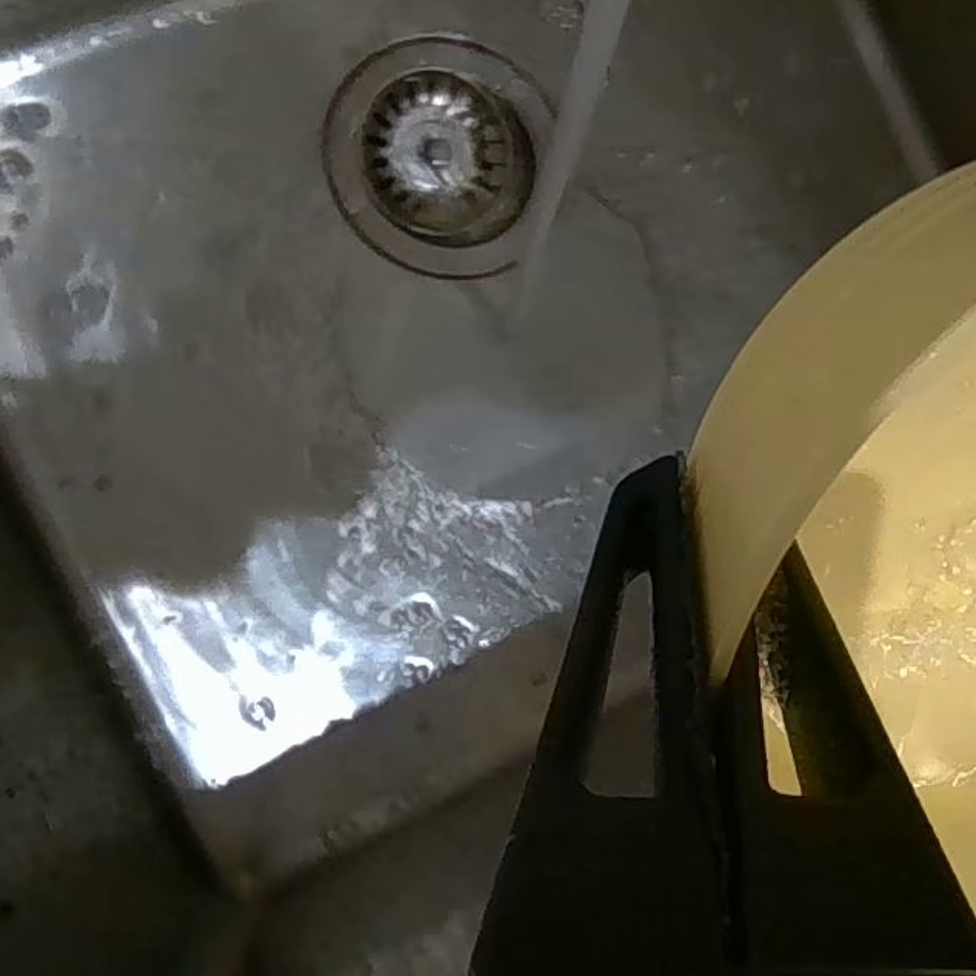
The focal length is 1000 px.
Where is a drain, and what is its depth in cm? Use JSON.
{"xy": [437, 117], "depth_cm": 47.7}
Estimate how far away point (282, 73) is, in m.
0.46
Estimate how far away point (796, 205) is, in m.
0.51
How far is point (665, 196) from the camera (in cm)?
49.6
